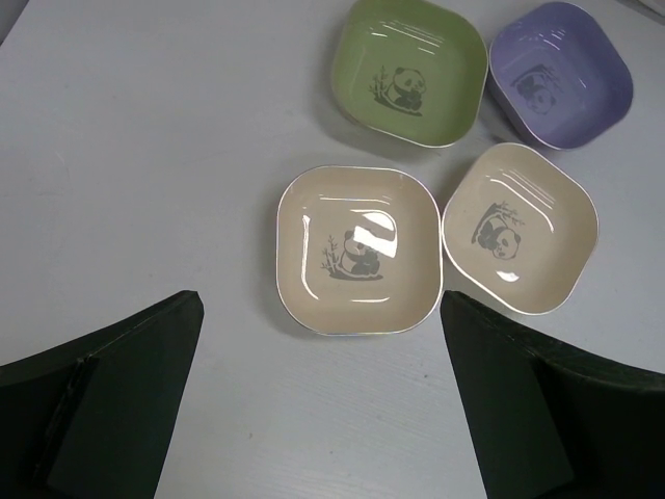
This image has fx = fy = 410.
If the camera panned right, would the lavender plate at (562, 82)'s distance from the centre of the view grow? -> no
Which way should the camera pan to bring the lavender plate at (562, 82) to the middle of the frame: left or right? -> right
